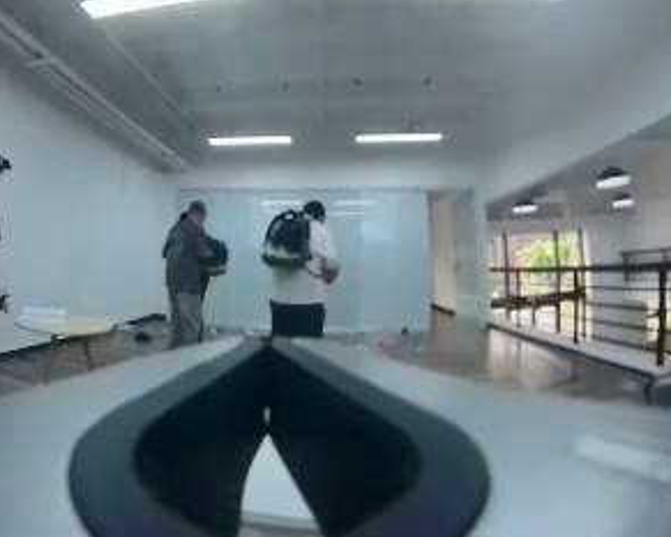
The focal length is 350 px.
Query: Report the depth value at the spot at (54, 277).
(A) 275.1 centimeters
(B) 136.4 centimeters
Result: (A)
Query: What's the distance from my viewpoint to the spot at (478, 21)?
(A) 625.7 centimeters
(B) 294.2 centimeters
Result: (B)
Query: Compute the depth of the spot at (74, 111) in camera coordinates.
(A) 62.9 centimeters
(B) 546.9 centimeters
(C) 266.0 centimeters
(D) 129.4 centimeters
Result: (C)
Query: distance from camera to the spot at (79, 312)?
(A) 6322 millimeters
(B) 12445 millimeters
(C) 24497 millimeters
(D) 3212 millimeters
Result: (D)
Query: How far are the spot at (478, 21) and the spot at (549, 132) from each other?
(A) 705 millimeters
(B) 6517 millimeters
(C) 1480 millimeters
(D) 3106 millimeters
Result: (C)
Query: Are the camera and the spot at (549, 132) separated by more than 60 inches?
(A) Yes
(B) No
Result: (A)
